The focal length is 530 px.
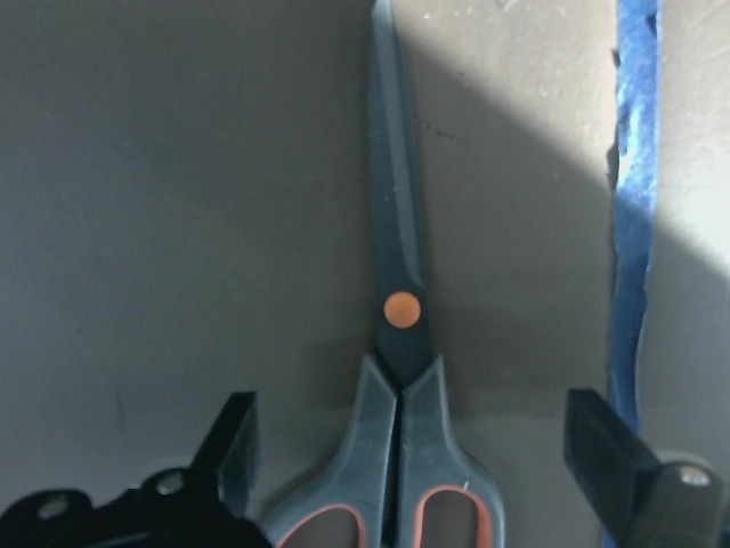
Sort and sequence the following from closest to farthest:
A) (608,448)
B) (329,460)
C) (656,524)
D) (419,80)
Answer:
(656,524), (608,448), (419,80), (329,460)

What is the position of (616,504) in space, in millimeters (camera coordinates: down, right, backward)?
(48, 50, -110)

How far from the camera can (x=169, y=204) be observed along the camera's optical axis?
14.8cm

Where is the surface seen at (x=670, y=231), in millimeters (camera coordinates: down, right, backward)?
(-11, 81, -145)

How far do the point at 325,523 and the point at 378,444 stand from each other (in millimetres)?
37

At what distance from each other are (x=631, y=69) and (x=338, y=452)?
131 millimetres

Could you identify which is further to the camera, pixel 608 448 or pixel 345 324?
pixel 345 324

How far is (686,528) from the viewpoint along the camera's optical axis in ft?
0.286

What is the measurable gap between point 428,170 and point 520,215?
0.028m

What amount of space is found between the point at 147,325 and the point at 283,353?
41 mm

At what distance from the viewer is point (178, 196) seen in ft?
0.482

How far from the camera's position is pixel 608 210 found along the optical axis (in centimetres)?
14.4

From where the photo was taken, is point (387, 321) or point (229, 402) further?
point (387, 321)

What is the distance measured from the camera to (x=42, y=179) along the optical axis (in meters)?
0.147

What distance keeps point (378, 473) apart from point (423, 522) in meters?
0.029

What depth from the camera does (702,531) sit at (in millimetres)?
86

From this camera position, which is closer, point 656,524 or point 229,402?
point 656,524

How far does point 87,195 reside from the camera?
14.8 cm

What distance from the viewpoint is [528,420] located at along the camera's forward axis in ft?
0.527

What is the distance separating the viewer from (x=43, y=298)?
0.510 ft

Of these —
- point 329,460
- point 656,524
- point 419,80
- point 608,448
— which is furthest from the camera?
point 329,460

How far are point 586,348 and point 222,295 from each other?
10.6 centimetres

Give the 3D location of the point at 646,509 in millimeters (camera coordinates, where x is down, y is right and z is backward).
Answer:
(41, 47, -93)
